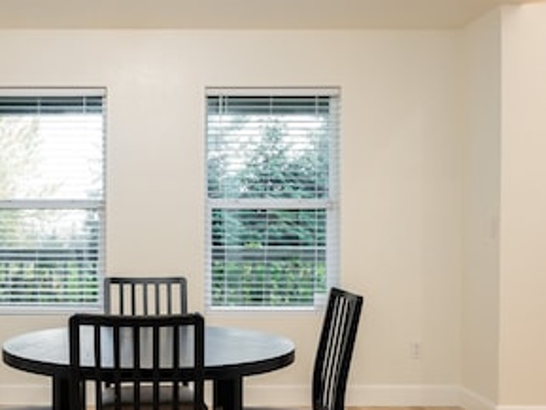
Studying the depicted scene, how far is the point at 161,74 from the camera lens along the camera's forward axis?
4947 millimetres

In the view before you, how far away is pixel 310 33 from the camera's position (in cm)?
512

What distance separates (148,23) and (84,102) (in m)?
0.67

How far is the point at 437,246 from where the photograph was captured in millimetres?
5231

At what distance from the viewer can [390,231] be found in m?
5.18

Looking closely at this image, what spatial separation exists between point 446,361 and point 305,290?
103 centimetres

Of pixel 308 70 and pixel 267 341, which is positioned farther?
pixel 308 70

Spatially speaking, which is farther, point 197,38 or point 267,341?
point 197,38

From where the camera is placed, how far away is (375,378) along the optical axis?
5.13m

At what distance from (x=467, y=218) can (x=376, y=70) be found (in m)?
1.12

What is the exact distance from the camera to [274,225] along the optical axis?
5131mm

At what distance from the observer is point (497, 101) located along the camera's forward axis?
187 inches

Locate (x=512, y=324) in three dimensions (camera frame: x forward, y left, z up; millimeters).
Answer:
(4678, -1363, -694)

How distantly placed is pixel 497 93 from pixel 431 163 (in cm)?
67

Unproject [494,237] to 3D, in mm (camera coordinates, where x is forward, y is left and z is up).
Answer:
(4780, -1281, -195)

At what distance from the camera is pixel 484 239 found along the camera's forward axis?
16.1 ft

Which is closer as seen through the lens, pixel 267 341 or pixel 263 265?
pixel 267 341

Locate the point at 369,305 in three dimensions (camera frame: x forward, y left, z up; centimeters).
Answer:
(515, -62, -66)

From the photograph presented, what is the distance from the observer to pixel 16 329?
473 cm

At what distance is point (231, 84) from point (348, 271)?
4.73 ft

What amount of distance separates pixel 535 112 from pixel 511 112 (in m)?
0.14
